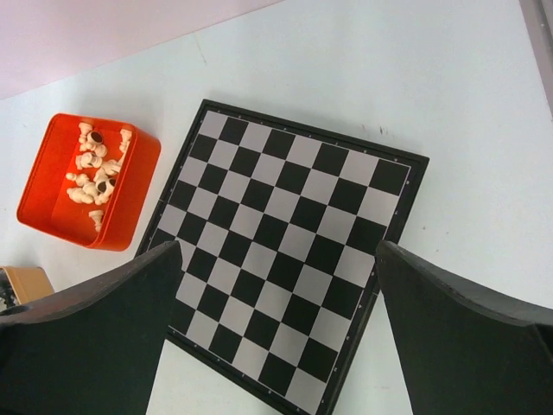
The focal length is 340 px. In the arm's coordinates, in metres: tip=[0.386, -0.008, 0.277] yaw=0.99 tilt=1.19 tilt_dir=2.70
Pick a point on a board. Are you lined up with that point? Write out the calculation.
Board: at (279, 207)
Going straight down, the gripper lands at: (353, 281)
Offset right in the picture ≈ -0.083 m
Offset up in the picture ≈ 0.089 m
Picture right, in the arm's axes = (cos(yaw), sin(yaw)) = (cos(0.99), sin(0.99)) = (0.549, 0.836)
Picture up, in the arm's axes = (-sin(yaw), cos(yaw)) = (-0.836, 0.549)
Move = offset right × picture right + offset up × picture up = -0.083 × (0.549, 0.836) + 0.089 × (-0.836, 0.549) = (-0.120, -0.021) m
Goal = tip + move = (0.386, -0.008) + (-0.120, -0.021) = (0.266, -0.029) m
Distance to move = √((-0.120)² + (-0.021)²) = 0.122 m
Lined up (within 0.02 m)? 0.122 ≥ 0.02, so no
